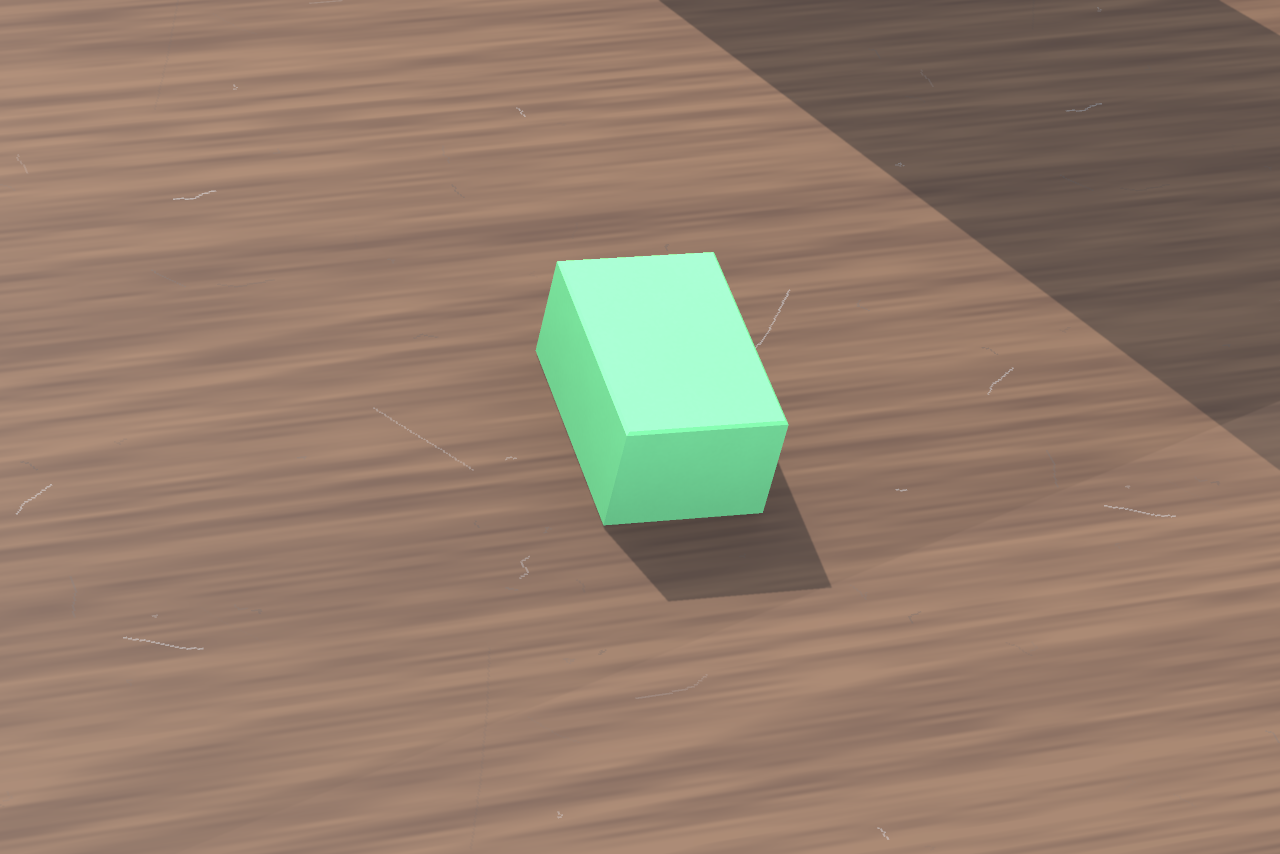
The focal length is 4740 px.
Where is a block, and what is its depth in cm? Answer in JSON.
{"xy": [660, 388], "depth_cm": 83.5}
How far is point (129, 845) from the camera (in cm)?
76.7
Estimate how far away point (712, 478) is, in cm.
84.0
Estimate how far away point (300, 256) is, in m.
0.877
